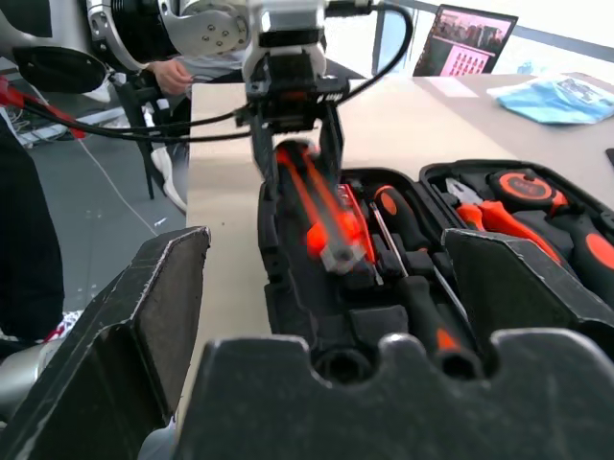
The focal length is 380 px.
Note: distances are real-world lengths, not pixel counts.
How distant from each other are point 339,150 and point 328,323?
0.11 m

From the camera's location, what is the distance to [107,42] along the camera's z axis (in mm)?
295

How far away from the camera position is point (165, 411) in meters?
0.07

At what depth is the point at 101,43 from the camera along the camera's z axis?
29.6 centimetres

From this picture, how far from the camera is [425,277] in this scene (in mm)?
266

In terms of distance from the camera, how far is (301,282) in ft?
0.85

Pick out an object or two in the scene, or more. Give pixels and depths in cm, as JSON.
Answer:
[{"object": "knife", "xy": [321, 212], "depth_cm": 22.1}]

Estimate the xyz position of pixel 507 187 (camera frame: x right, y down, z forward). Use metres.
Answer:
(0.185, -0.036, 0.347)

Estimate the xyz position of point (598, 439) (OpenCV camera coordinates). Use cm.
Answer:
(3.2, 2.3, 4.1)

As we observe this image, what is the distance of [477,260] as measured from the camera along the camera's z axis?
0.09 metres

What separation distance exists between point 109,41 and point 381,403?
33.9cm

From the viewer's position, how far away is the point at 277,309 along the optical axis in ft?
0.75

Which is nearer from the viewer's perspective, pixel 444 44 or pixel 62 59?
pixel 62 59

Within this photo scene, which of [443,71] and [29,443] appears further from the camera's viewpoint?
[443,71]

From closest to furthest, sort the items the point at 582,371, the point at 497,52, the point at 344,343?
the point at 582,371 < the point at 344,343 < the point at 497,52

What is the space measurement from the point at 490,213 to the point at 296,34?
20.8cm

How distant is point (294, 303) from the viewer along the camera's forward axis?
0.757ft

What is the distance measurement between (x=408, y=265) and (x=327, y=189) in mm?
82
